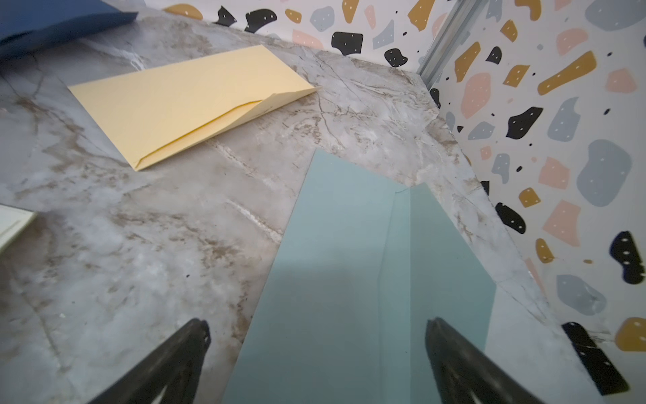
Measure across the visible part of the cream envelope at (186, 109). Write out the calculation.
True size ≈ 21.6 cm
Endpoints: (101, 129), (307, 82)
Size in pixels = √((307 − 101)² + (129 − 82)²) = 211 px
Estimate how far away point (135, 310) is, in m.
0.132
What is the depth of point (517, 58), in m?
0.301
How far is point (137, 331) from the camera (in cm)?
12.7
